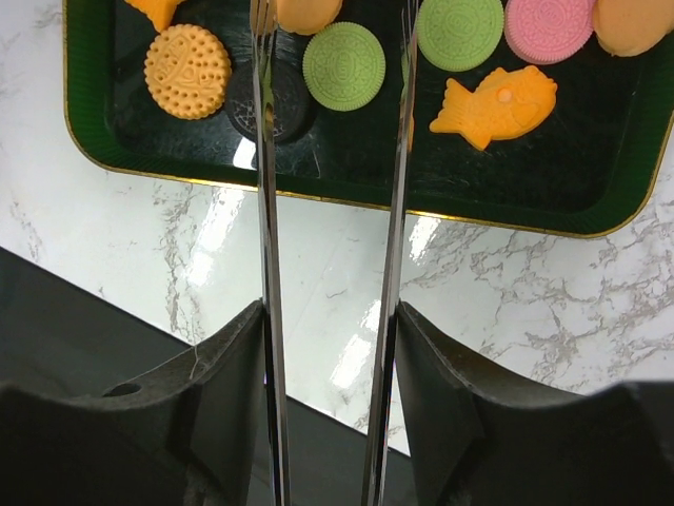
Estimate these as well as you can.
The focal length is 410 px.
In this picture, how far from the camera is the spot at pixel (540,489) (cm)? Just the number.
=> 5.0
how far away is the orange fish near (495,103) from the camera in this shot
(Unit: cm) Just the number.
=> 20.8
Taking depth into account, what's the distance between the spot at pixel (455,276) and the orange fish near (495,103) (cm)? Just the number.
=> 9.9
Estimate how far the spot at pixel (617,234) lies from the spot at pixel (608,178) in the physical scene. (Unit: cm) Just the number.
=> 3.4
Estimate the camera's range to the spot at pixel (617,234). (Unit: cm) Just the number.
=> 23.5
Give me the direct distance from the spot at pixel (540,489) to the spot at pixel (626,350). (Unit: cm) Just the number.
=> 25.3
Estimate depth: the spot at pixel (74,117). (Unit: cm) Just the number.
=> 22.7
